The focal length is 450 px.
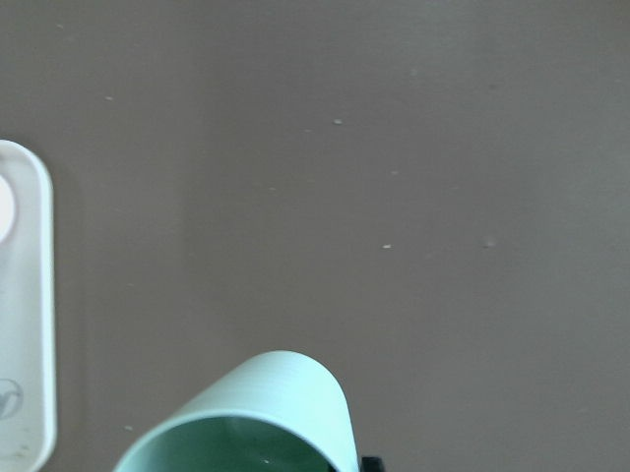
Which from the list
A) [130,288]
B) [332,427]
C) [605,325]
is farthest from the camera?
[130,288]

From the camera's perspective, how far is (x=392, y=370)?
268mm

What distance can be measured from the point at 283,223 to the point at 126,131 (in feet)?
0.392

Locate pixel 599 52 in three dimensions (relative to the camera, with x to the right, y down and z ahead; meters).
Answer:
(0.162, -0.104, 0.258)

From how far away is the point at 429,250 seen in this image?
26.7 centimetres

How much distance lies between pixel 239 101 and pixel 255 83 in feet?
0.050

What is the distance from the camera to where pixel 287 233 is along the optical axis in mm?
279

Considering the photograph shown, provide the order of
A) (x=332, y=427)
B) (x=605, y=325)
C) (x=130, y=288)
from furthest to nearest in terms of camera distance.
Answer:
(x=130, y=288), (x=605, y=325), (x=332, y=427)

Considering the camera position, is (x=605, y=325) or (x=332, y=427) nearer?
(x=332, y=427)

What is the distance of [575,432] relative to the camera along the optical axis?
0.254 metres

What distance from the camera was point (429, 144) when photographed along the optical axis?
0.883 ft

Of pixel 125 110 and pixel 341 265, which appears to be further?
pixel 125 110

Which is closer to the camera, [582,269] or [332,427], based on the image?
[332,427]

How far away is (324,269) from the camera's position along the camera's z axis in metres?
0.275

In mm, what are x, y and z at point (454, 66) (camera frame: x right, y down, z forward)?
(81, -99, 269)

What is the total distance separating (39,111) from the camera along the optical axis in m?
0.303

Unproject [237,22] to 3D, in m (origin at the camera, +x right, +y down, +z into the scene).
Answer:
(-0.049, -0.134, 0.287)

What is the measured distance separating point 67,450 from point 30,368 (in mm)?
59

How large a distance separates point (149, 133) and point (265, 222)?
9.6 centimetres

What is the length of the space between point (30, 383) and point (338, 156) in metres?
0.248

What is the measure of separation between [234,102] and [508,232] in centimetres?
18.3

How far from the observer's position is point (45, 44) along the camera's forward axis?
0.304 metres

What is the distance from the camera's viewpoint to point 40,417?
29.5 centimetres
